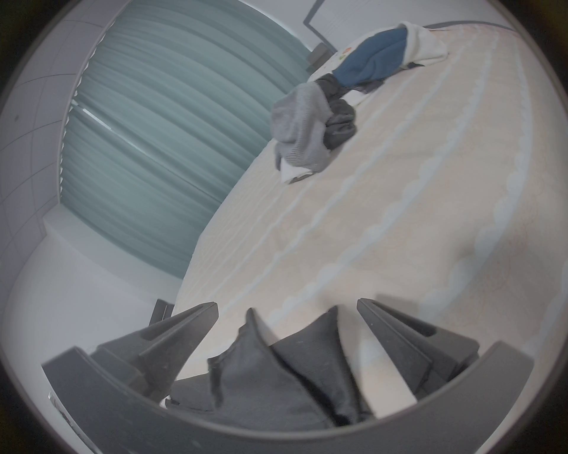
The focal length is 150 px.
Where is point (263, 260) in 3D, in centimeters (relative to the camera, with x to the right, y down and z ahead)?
(-3.4, 5.5, 25.1)

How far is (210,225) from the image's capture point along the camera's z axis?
1.13 m

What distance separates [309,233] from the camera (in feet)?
0.65

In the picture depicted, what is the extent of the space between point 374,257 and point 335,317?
61 millimetres

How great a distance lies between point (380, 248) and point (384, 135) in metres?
0.17

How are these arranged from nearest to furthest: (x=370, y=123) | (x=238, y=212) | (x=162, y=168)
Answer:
(x=370, y=123) < (x=238, y=212) < (x=162, y=168)

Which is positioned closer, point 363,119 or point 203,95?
point 363,119

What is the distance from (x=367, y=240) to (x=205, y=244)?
905mm

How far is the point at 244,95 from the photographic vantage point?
1.03m

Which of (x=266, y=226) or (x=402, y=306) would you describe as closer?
(x=402, y=306)

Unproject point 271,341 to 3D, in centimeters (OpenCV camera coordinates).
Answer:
(-1.5, 13.0, 15.0)

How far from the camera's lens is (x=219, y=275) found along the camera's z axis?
1.267ft

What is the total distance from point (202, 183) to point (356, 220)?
160.6cm

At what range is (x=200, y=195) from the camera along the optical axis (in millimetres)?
1480

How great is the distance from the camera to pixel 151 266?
1.85m

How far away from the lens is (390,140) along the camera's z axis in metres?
0.16

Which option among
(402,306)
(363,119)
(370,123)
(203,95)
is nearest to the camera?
(402,306)

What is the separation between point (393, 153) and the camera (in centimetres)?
14.6

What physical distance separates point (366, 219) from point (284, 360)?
16.1 centimetres

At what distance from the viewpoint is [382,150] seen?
0.533ft

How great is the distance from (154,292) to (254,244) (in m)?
2.43

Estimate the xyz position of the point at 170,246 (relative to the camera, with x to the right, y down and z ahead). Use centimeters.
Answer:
(-155.4, 26.7, 179.5)

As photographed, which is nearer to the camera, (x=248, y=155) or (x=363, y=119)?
(x=363, y=119)
